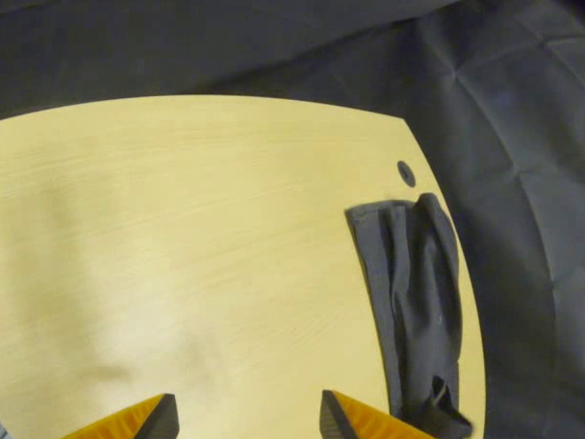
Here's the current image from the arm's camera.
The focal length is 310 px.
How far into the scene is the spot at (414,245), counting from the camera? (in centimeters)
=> 44.4 centimeters
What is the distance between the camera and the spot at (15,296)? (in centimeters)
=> 16.2 centimeters
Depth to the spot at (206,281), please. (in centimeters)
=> 26.4 centimeters
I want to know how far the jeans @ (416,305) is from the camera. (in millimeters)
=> 400 millimeters
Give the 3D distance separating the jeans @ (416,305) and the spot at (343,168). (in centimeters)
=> 24.9 centimeters
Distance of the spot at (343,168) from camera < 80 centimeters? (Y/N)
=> Y
